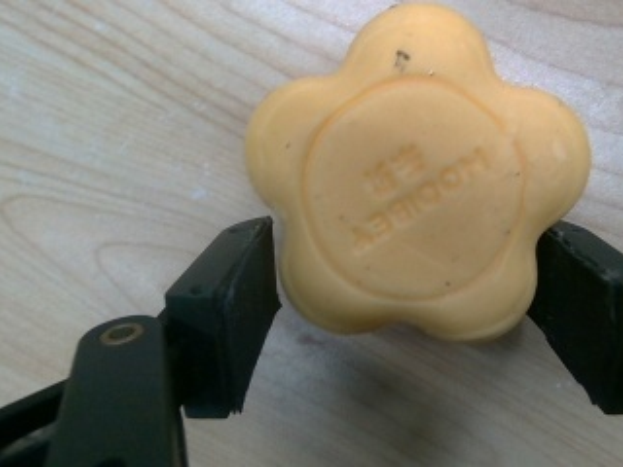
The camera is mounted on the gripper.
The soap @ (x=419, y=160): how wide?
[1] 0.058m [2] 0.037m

[1] 0.058m

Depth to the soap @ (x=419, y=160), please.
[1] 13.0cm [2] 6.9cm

[2] 6.9cm

